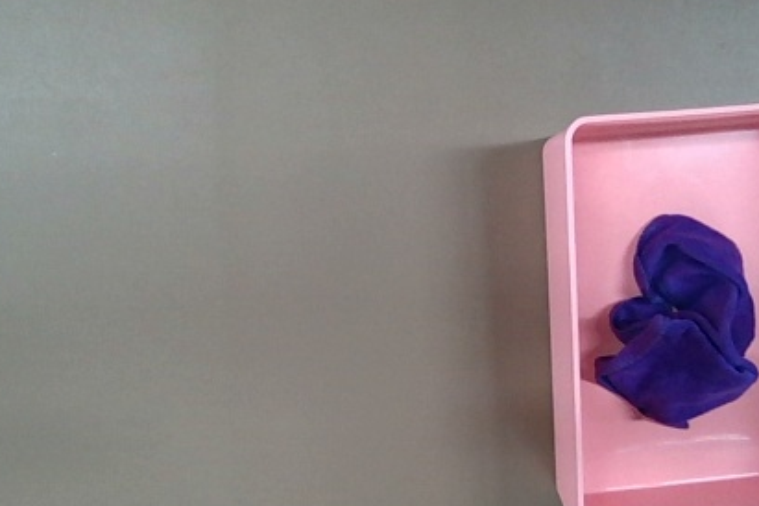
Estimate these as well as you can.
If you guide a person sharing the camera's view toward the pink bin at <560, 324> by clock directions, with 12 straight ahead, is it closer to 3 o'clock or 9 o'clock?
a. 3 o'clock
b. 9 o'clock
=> a. 3 o'clock
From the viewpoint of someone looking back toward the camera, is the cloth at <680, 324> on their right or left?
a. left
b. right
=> a. left
